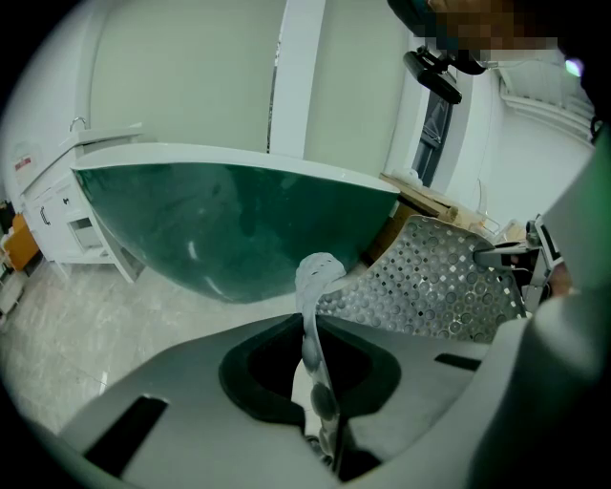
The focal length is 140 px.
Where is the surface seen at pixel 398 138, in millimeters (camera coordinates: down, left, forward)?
(-900, -782, 934)

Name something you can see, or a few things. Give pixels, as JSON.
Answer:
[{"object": "white cabinet", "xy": [57, 211]}, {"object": "green bathtub", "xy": [230, 224]}]

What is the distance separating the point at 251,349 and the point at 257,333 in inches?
0.47

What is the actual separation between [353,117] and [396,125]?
43.3 cm

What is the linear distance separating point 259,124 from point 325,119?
458 millimetres

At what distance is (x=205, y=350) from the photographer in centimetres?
4.9

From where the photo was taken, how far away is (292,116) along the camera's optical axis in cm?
68.5

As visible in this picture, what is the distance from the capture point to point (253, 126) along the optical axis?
0.771m

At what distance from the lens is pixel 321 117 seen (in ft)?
2.678

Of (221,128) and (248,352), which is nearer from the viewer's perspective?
(248,352)

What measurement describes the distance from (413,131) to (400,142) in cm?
14.8

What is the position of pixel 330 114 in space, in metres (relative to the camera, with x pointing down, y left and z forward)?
(-0.931, -0.175, 0.809)

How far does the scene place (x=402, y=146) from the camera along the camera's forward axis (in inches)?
36.44

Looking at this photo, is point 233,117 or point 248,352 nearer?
point 248,352

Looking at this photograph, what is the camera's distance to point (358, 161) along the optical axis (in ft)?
3.518

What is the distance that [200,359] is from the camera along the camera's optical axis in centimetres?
4.3

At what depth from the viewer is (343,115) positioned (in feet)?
2.707

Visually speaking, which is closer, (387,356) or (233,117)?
(387,356)
